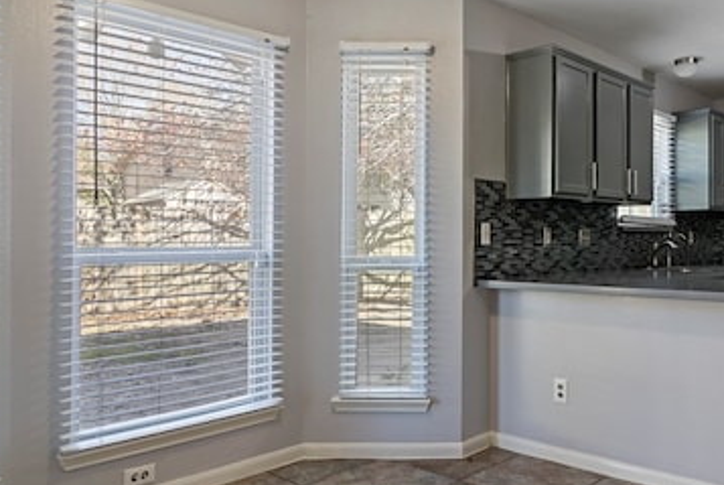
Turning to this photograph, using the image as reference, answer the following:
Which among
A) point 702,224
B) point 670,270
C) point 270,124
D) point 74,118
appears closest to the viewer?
point 74,118

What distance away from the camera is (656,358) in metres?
2.73

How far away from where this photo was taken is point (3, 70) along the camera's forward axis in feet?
8.22

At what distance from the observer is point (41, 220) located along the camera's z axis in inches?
102

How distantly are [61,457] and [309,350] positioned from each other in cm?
113

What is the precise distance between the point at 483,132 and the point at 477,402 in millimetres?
1423

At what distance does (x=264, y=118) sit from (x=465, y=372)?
159 centimetres

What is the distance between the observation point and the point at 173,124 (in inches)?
114

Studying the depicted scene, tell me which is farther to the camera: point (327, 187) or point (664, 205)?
point (664, 205)

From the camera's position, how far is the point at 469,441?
10.7ft

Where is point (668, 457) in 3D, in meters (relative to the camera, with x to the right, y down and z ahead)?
(1.37, 0.97, 2.69)

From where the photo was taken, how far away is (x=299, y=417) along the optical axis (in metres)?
3.31

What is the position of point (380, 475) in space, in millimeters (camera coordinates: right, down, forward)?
(94, 1102, 3027)

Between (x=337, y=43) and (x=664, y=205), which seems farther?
(x=664, y=205)

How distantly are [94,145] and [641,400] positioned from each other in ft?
8.38

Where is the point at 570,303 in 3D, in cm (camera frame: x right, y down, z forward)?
(103, 30, 305)

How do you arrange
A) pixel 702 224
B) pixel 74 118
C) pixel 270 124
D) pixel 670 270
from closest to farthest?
pixel 74 118 < pixel 270 124 < pixel 670 270 < pixel 702 224

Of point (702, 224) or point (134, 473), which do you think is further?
point (702, 224)

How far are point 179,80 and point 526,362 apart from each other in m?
2.10

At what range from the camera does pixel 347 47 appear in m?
3.27

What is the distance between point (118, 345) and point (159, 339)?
161mm

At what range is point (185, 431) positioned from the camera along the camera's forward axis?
9.58 ft

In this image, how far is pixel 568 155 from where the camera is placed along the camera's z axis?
11.0 feet
